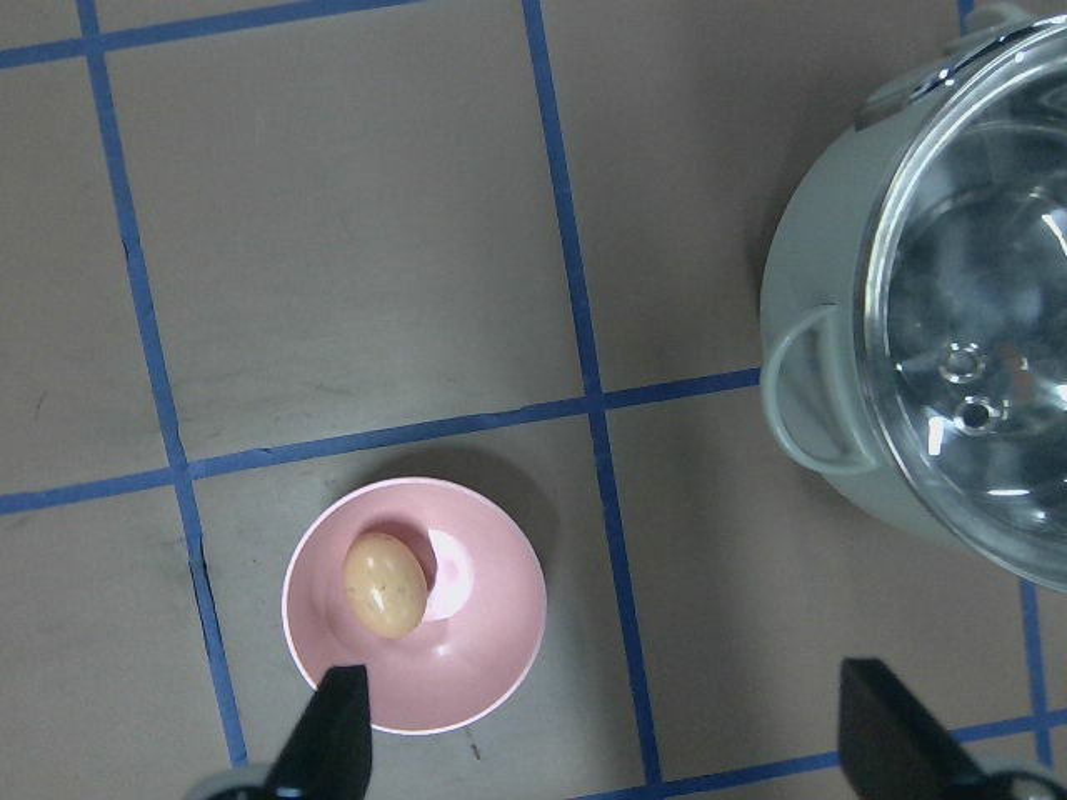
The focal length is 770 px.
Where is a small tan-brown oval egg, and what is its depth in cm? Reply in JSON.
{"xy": [384, 574], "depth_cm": 40.9}
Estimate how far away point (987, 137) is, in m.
0.382
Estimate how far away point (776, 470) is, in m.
0.450
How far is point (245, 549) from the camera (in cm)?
44.5
